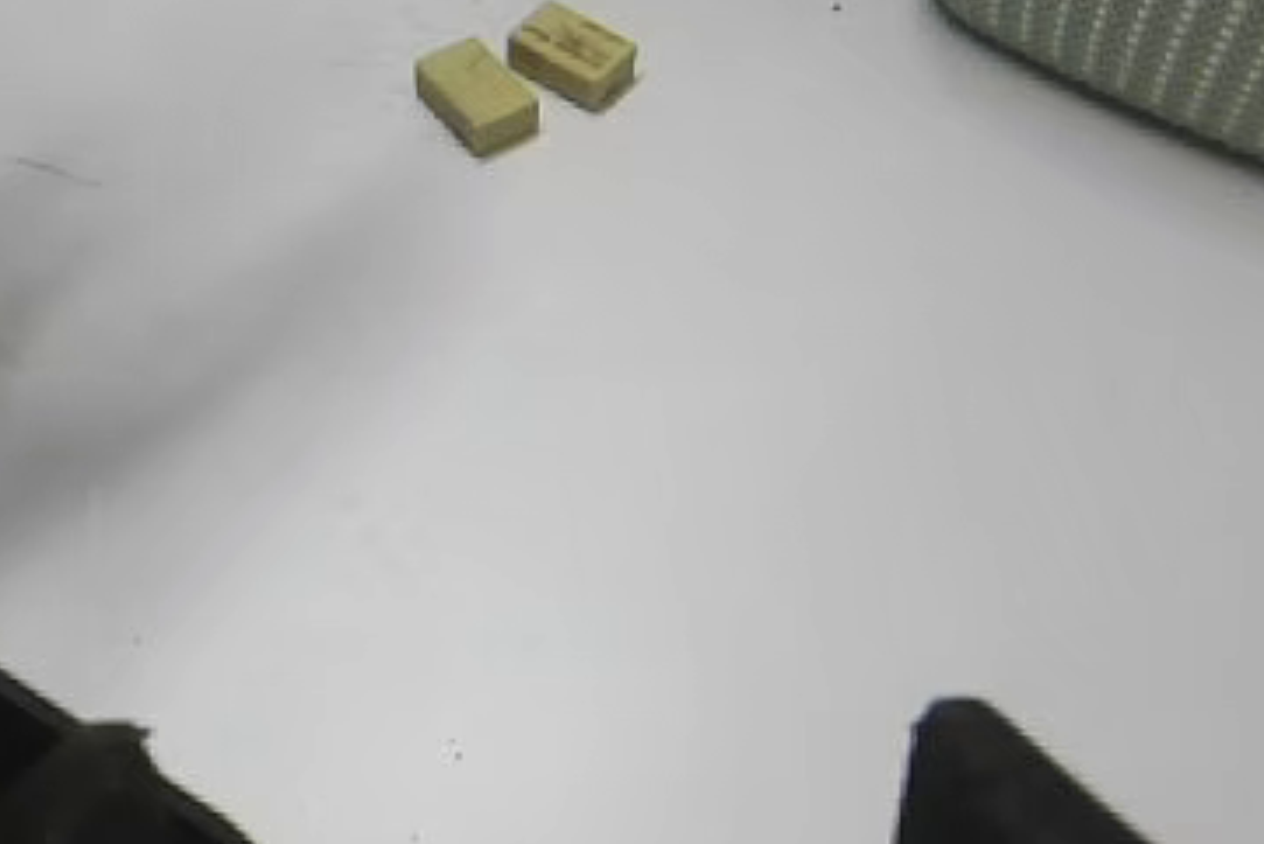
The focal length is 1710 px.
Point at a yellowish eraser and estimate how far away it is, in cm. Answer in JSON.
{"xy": [474, 96], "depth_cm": 47.3}
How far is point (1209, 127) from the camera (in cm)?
47.6
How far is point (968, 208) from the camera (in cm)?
46.8
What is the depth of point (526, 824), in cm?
36.0
